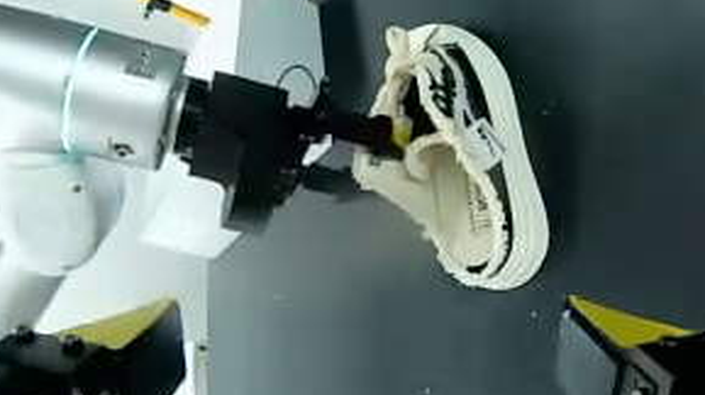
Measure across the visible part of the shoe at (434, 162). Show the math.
Real size ≈ 12.7 cm
Opposite edges: (360, 183), (520, 139)
Apparent size = √((520 - 360)² + (183 - 139)²) = 166 px
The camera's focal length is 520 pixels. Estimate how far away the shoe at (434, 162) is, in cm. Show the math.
Distance = focal length · real size / apparent size = 520 · 12.7 / 166 = 39.8 cm
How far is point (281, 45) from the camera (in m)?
0.701
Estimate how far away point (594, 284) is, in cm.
31.5
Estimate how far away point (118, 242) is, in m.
1.521
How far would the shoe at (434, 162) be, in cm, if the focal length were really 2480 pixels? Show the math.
Distance = focal length · real size / apparent size = 2480 · 12.7 / 166 = 189.7 cm
